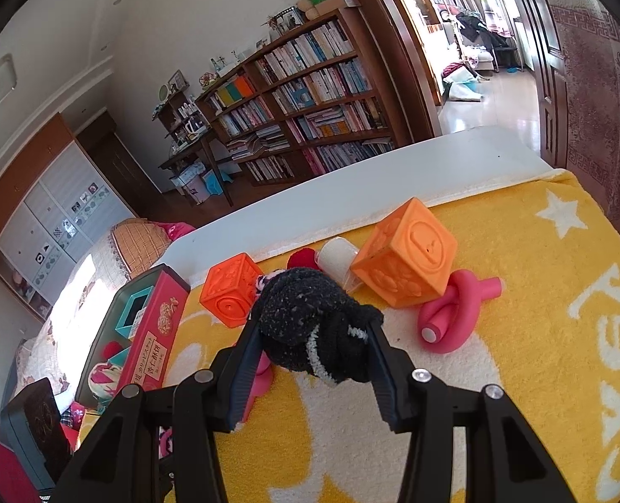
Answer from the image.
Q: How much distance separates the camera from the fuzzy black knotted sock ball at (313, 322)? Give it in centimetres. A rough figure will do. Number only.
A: 10
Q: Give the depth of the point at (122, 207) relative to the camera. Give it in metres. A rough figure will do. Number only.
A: 3.09
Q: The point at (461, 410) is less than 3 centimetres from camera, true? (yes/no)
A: No.
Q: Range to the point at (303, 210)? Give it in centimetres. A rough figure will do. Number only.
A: 40
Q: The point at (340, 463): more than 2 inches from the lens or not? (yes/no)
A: Yes.
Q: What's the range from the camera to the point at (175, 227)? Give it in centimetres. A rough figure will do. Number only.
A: 140
